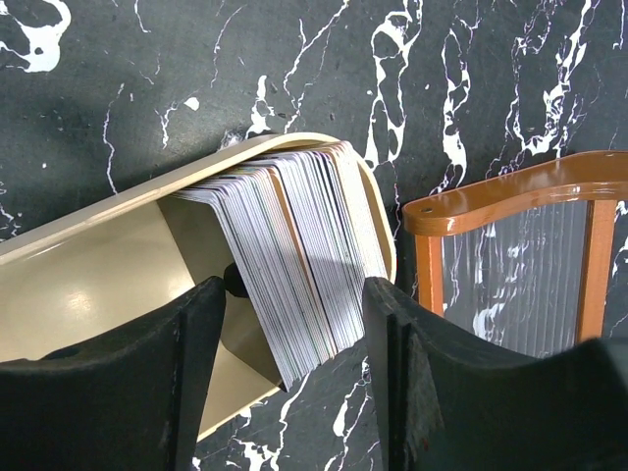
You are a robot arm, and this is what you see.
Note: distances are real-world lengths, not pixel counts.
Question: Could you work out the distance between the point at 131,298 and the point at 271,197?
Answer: 8.9 centimeters

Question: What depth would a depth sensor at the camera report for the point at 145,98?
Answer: 16.1 centimeters

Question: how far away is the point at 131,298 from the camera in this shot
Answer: 17.4 centimeters

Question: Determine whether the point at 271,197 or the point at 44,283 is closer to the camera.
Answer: The point at 271,197

